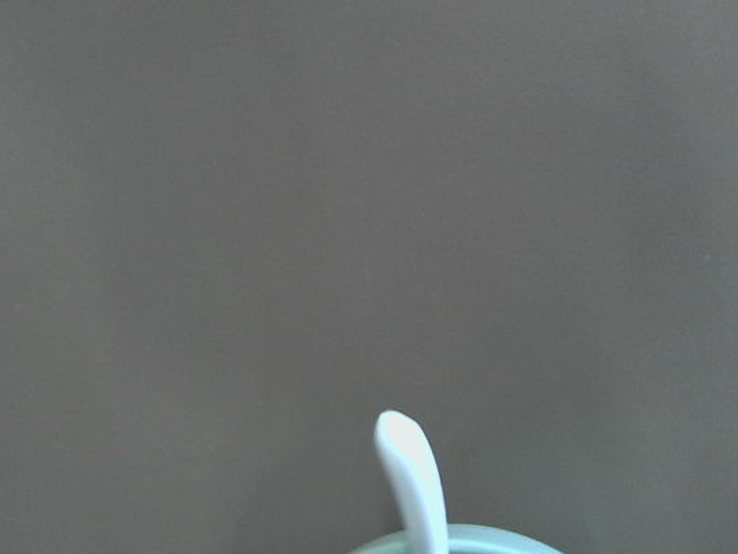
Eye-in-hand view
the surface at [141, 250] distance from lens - 25.4 centimeters
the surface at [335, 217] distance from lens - 23.4 centimeters
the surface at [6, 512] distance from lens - 27.3 centimeters
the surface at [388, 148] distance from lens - 22.8 centimeters
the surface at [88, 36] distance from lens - 25.7 centimeters
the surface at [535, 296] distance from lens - 21.7 centimeters
